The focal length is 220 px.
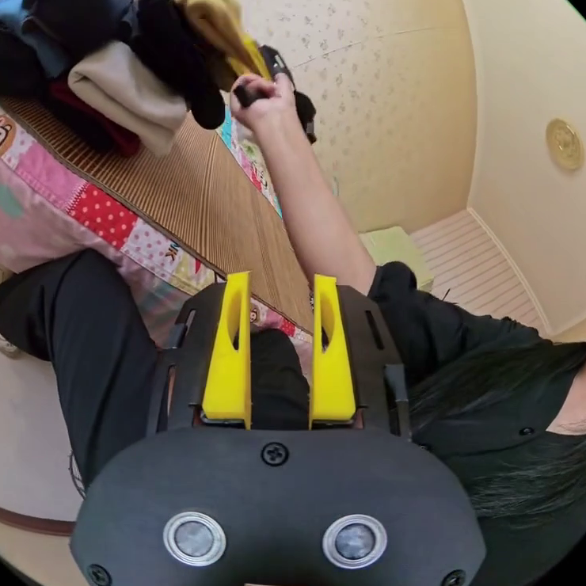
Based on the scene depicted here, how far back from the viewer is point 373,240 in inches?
114.58

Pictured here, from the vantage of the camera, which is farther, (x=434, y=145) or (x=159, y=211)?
(x=434, y=145)

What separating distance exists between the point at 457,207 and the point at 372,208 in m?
1.655

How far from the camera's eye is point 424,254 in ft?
9.738

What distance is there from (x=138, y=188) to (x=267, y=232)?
2.623 feet

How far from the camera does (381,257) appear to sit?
2752 mm

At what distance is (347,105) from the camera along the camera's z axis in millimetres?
1601

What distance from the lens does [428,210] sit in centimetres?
284.3

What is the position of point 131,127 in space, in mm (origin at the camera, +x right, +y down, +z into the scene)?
(-296, -301, 275)

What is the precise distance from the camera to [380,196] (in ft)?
8.329

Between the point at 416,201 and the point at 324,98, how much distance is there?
6.195 feet

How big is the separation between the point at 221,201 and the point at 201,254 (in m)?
0.347

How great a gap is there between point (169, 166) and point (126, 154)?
0.172 m

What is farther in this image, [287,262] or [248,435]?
[287,262]

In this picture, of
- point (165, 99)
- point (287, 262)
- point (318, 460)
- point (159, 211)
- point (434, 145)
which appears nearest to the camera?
point (318, 460)

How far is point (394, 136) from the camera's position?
1.905 m

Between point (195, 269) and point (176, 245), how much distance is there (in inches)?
2.91

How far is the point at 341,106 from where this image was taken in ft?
5.253

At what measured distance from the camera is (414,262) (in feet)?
8.680

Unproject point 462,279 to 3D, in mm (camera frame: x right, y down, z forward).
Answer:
(2365, -151, 2621)

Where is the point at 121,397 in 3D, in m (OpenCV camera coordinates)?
(-0.226, 0.143, 0.228)

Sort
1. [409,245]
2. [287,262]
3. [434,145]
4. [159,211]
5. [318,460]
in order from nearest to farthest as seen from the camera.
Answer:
[318,460] < [159,211] < [287,262] < [434,145] < [409,245]
